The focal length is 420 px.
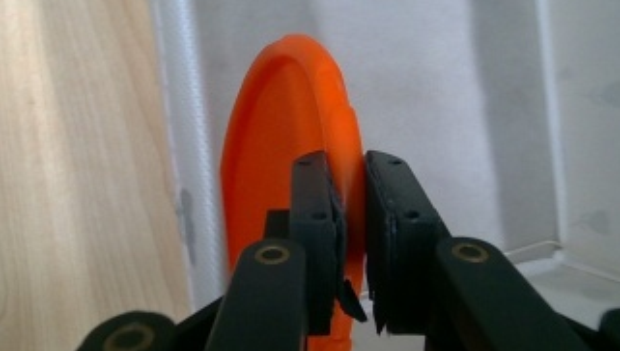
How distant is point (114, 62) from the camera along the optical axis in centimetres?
26.0

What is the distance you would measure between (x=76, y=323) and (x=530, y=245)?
12.94 inches

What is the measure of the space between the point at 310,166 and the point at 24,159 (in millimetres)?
228

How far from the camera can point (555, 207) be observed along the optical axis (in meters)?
0.332

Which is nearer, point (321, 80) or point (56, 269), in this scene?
point (321, 80)

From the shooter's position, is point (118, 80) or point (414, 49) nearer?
point (118, 80)

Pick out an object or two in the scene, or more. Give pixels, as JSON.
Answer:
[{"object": "plate", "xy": [284, 147]}]

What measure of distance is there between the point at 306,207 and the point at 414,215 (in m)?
0.021

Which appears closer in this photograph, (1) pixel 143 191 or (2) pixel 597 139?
(1) pixel 143 191

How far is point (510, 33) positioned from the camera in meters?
0.315

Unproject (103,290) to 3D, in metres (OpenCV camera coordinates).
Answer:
(-0.132, 0.073, 0.271)

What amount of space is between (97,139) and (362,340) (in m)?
0.227

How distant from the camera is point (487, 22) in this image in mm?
311

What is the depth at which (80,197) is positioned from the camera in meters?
0.263

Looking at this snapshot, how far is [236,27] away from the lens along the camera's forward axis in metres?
0.273

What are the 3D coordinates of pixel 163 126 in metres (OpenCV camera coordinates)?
(-0.095, -0.032, 0.270)

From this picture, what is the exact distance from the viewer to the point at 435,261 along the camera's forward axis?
0.071 m

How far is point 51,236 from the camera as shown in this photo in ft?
0.857
